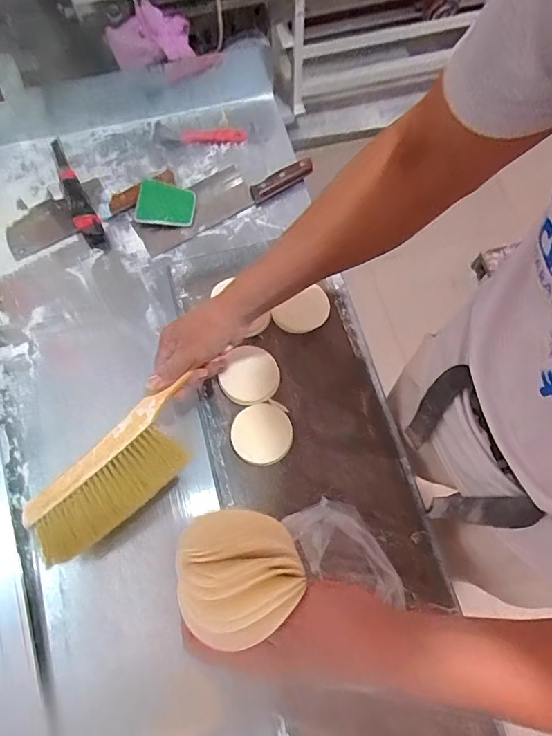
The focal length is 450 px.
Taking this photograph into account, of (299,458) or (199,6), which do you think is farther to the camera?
(199,6)

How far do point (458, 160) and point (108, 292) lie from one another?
1.850 feet

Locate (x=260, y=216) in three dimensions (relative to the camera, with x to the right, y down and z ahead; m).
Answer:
(-0.028, -0.266, 0.827)

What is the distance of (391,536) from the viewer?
23.37 inches

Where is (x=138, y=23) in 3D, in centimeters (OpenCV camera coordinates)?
(-23.1, -57.4, 80.7)

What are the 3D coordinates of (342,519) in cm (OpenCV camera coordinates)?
(8.4, 19.3, 55.3)

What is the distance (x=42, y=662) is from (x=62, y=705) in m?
0.059

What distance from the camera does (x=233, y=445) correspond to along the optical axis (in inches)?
25.03

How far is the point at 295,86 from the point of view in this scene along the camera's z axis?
199.2 cm

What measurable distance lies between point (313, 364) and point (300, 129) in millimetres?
1777

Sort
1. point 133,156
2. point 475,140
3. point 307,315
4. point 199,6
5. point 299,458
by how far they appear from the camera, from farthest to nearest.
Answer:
point 199,6
point 133,156
point 307,315
point 299,458
point 475,140

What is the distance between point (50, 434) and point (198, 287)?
0.324m

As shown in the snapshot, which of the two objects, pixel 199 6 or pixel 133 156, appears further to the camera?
pixel 199 6

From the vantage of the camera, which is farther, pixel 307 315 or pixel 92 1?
pixel 92 1

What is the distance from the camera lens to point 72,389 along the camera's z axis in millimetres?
695

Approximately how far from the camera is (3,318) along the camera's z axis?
733mm

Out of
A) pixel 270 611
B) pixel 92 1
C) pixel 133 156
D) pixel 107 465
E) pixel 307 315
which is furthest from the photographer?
pixel 92 1

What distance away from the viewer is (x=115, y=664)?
1.791 feet

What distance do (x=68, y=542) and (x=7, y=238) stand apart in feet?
1.786

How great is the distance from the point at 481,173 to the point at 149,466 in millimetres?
474

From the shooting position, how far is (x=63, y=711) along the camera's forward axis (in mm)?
530

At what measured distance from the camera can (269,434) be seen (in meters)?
0.644

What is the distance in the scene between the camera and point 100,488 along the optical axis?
552 millimetres
